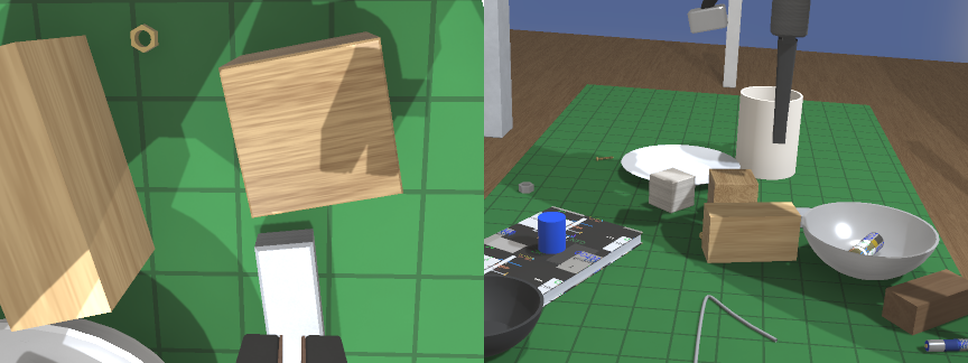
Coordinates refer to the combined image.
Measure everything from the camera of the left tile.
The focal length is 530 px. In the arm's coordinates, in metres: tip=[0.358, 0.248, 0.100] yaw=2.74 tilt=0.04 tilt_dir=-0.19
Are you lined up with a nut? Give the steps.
Nut: pixel (137, 42)
Spot straight below the gripper: (303, 215)
Gap right in the picture ≈ -0.068 m
Gap up in the picture ≈ 0.074 m
Picture right, in the arm's axes = (cos(yaw), sin(yaw)) = (cos(2.74), sin(2.74)) = (-0.920, 0.391)
Picture up, in the arm's axes = (-sin(yaw), cos(yaw)) = (-0.391, -0.920)
Move = gap right · picture right + gap up · picture up = -0.068 · (-0.920, 0.391) + 0.074 · (-0.391, -0.920) = (0.034, -0.095) m
Goal = tip + move = (0.358, 0.248) + (0.034, -0.095) = (0.392, 0.153) m
Distance to move = √(0.034² + (-0.095)²) = 0.101 m
Lined up (within 0.02 m)? 0.101 ≥ 0.02, so no
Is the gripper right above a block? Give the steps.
Block: pixel (289, 293)
Spot straight below the gripper: (303, 215)
Gap right in the picture ≈ -0.004 m
Gap up in the picture ≈ -0.028 m
Picture right, in the arm's axes = (cos(yaw), sin(yaw)) = (cos(2.74), sin(2.74)) = (-0.920, 0.391)
Picture up, in the arm's axes = (-sin(yaw), cos(yaw)) = (-0.391, -0.920)
Move = gap right · picture right + gap up · picture up = -0.004 · (-0.920, 0.391) + (-0.028) · (-0.391, -0.920) = (0.015, 0.024) m
Goal = tip + move = (0.358, 0.248) + (0.015, 0.024) = (0.373, 0.272) m
Distance to move = √(0.015² + 0.024²) = 0.028 m
Lined up (within 0.02 m)? 0.028 ≥ 0.02, so no
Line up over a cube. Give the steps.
Cube: pixel (312, 125)
Spot straight below the gripper: (303, 215)
Gap right in the picture ≈ 0.004 m
Gap up in the picture ≈ 0.053 m
Picture right, in the arm's axes = (cos(yaw), sin(yaw)) = (cos(2.74), sin(2.74)) = (-0.920, 0.391)
Picture up, in the arm's axes = (-sin(yaw), cos(yaw)) = (-0.391, -0.920)
Move = gap right · picture right + gap up · picture up = 0.004 · (-0.920, 0.391) + 0.053 · (-0.391, -0.920) = (-0.024, -0.047) m
Goal = tip + move = (0.358, 0.248) + (-0.024, -0.047) = (0.334, 0.201) m
Distance to move = √((-0.024)² + (-0.047)²) = 0.053 m
Already lined up (within 0.02 m)? 0.053 ≥ 0.02, so no
